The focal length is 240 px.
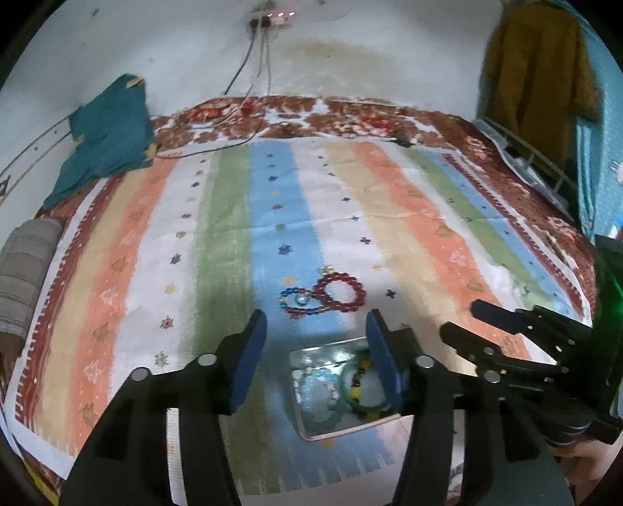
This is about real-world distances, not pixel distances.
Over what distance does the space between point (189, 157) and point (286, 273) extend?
0.504 metres

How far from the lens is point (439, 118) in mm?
915

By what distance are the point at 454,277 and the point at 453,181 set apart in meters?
0.436

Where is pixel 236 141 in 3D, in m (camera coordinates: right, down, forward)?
(-0.249, -0.362, 0.665)

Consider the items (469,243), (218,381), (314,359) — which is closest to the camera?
(218,381)

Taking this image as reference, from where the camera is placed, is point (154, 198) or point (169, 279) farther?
point (154, 198)

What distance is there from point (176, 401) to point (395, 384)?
78mm

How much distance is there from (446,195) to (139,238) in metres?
0.751

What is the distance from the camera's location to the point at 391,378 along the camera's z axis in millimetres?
76

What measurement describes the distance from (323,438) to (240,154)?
662 mm

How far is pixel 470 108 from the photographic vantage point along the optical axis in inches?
37.35

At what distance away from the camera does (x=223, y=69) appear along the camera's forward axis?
0.692 meters

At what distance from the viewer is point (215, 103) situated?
77.8 cm

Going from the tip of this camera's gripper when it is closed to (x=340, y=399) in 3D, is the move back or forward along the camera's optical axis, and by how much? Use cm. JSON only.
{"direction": "forward", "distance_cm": 10.7}

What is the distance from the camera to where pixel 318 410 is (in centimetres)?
22.7

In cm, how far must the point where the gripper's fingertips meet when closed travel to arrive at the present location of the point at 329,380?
16.7

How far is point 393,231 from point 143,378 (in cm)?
44.4

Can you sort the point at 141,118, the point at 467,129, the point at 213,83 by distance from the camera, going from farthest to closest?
the point at 467,129 → the point at 213,83 → the point at 141,118

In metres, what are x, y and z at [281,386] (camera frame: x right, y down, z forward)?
(-0.039, 0.150, 0.245)

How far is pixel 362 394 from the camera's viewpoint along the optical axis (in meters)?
0.244

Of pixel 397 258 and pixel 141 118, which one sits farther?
pixel 141 118

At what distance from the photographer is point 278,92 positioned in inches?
32.62

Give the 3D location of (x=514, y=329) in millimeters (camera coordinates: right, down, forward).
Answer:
(166, 61, 141)

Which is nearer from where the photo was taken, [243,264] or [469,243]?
[243,264]

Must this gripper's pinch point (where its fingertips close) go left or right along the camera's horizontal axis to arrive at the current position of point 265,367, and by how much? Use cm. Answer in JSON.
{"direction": "left", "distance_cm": 5.9}

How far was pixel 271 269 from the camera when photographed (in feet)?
1.195

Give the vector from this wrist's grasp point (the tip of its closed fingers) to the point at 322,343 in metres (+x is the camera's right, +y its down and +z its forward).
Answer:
(0.009, 0.077, 0.162)
